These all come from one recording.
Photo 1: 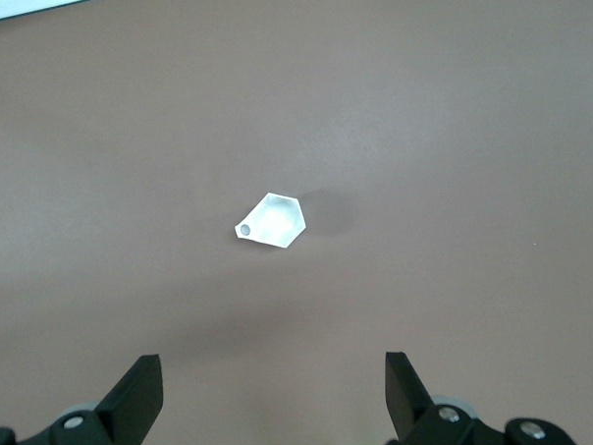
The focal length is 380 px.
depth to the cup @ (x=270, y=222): 61.6 cm
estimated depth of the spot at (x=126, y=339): 70.2 cm
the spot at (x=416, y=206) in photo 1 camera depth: 66.2 cm
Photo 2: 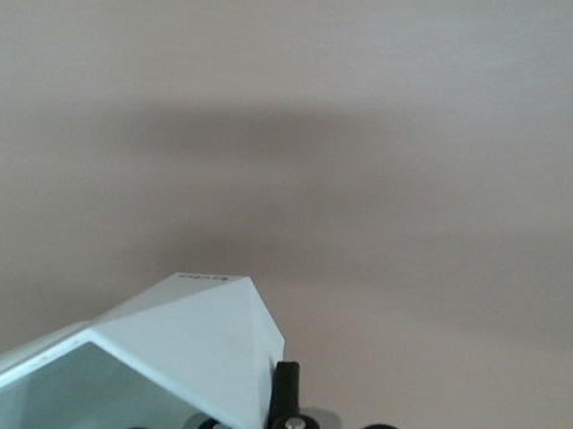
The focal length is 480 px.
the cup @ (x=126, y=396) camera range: 18.1 cm
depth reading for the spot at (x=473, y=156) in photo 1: 64.9 cm
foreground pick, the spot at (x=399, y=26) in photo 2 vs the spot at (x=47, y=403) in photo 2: The spot at (x=47, y=403) in photo 2
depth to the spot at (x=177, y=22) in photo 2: 28.5 cm
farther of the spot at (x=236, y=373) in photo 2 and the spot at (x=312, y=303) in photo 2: The spot at (x=312, y=303) in photo 2
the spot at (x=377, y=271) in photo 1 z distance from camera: 67.5 cm
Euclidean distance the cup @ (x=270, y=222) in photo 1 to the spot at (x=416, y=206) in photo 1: 25.8 cm
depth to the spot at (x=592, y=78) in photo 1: 62.9 cm
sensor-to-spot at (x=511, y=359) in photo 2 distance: 30.6 cm
